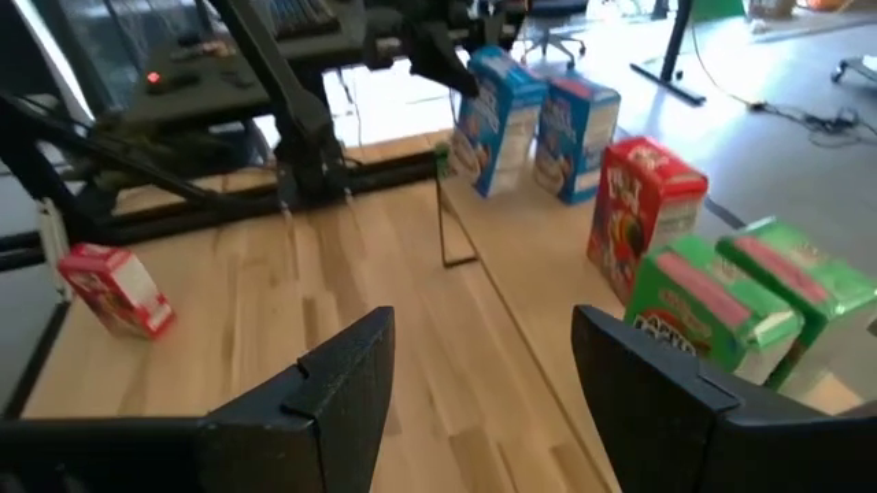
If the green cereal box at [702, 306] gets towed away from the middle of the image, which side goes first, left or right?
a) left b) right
b) right
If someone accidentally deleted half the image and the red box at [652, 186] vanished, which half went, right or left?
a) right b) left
a) right
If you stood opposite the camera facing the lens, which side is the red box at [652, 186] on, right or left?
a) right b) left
b) left
